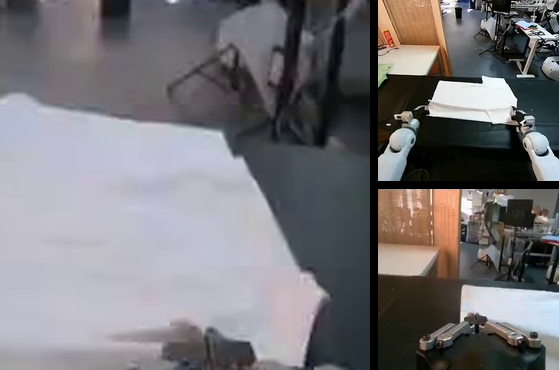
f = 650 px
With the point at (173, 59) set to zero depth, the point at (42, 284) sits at -385.3 cm.
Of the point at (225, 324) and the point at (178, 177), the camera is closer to the point at (225, 324).
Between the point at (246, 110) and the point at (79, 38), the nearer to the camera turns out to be the point at (246, 110).
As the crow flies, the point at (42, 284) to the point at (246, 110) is 297.5 cm.
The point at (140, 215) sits 38.9 cm from the camera.
